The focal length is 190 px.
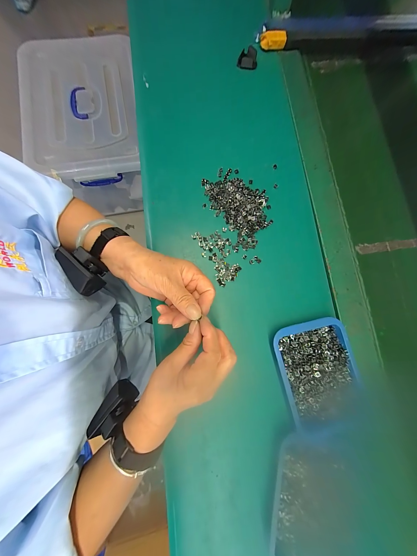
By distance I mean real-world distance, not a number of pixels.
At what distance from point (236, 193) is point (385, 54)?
516 mm

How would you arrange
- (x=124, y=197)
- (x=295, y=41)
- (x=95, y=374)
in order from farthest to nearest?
(x=124, y=197)
(x=295, y=41)
(x=95, y=374)

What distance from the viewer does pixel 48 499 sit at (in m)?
0.186

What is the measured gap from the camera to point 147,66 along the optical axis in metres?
0.617

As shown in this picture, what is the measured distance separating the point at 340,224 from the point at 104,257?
39.8cm

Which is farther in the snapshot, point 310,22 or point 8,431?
point 310,22

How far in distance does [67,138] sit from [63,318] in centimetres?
89.8

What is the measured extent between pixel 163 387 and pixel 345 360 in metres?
0.273

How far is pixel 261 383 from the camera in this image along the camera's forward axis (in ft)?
0.944

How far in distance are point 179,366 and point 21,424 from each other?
0.138 metres

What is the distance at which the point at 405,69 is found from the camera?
0.462 metres

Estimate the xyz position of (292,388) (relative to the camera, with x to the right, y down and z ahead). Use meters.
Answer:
(0.125, 0.164, 0.285)

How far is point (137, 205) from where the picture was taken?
1079mm

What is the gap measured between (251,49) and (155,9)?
32.8cm

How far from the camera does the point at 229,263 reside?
0.322m

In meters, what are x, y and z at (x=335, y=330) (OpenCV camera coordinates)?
(0.203, 0.083, 0.304)

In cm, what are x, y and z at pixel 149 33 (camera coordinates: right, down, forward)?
(-16.5, -68.9, 53.7)

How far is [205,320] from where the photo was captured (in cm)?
21.2

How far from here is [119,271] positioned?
0.821ft

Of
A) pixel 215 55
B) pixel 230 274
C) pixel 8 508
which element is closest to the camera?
pixel 8 508

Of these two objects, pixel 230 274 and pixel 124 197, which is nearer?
pixel 230 274

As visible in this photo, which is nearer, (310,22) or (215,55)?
(310,22)

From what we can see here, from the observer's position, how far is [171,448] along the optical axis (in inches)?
10.58
